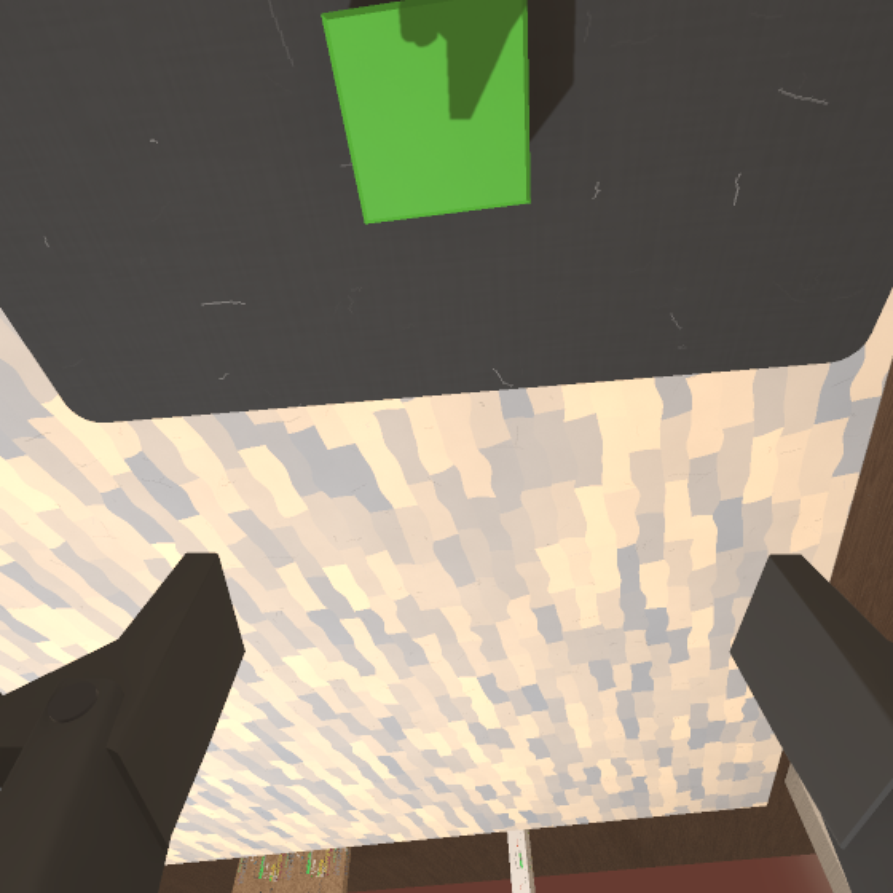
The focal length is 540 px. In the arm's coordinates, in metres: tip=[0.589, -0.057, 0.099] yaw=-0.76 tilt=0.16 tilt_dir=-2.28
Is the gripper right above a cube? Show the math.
Cube: at (434, 104)
Where the gripper would land: (460, 245)
Offset right in the picture ≈ -0.010 m
Offset up in the picture ≈ 0.055 m
Picture right, in the arm's axes = (cos(yaw), sin(yaw)) = (cos(-0.76), sin(-0.76)) = (0.725, -0.689)
Picture up, in the arm's axes = (-sin(yaw), cos(yaw)) = (0.689, 0.725)
Move = offset right × picture right + offset up × picture up = -0.010 × (0.725, -0.689) + 0.055 × (0.689, 0.725) = (0.031, 0.047) m
Target = tip + move = (0.589, -0.057) + (0.031, 0.047) = (0.620, -0.010) m
Distance to move = √(0.031² + 0.047²) = 0.056 m
Lined up (within 0.02 m)? 0.056 ≥ 0.02, so no
